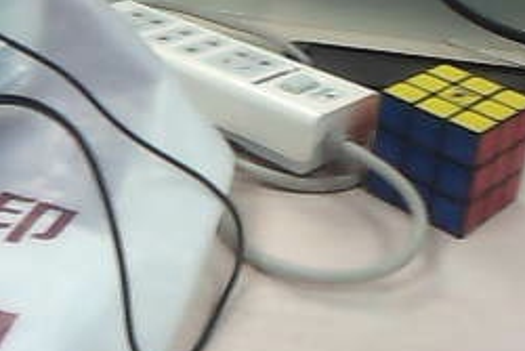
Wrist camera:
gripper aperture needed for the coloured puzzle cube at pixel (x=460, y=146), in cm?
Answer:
That'd be about 7.5 cm.
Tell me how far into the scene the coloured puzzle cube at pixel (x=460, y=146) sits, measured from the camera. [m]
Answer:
Depth: 0.441 m.
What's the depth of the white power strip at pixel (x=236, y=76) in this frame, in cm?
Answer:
49.5 cm, roughly.
